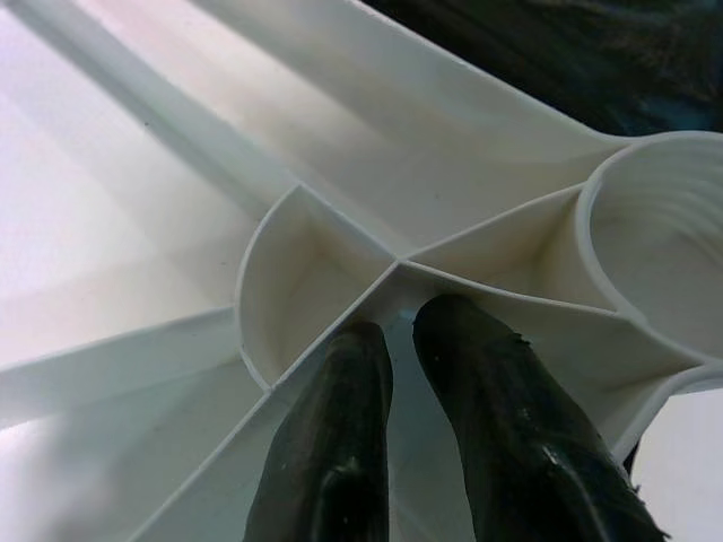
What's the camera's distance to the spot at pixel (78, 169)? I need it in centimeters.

14.2 centimeters

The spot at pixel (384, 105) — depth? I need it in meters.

0.151 meters

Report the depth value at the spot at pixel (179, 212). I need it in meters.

0.134 meters

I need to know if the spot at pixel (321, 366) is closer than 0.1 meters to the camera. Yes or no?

yes

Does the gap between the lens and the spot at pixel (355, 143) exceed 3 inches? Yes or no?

yes

